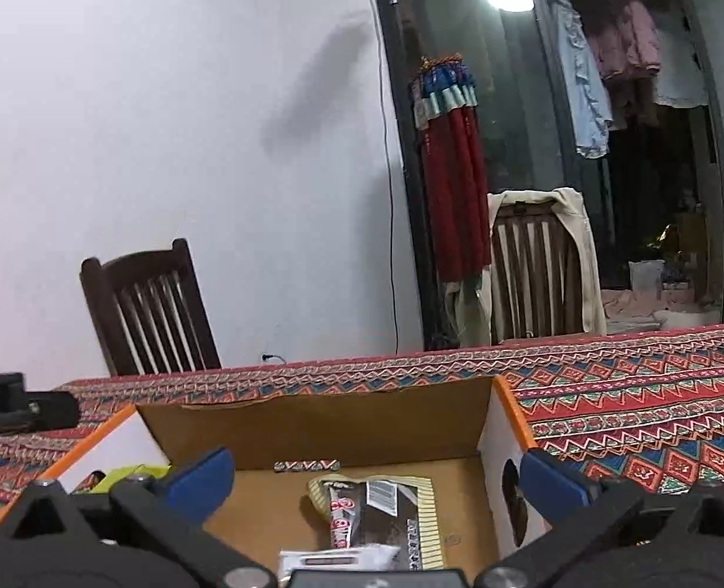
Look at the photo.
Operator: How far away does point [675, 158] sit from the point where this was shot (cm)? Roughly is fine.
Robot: 289
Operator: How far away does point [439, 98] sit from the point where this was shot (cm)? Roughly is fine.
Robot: 133
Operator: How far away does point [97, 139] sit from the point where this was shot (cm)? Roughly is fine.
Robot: 87
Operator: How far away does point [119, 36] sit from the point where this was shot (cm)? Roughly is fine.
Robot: 91
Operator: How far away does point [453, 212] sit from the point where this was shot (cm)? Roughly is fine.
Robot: 141
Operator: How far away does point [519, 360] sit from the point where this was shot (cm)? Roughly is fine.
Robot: 52
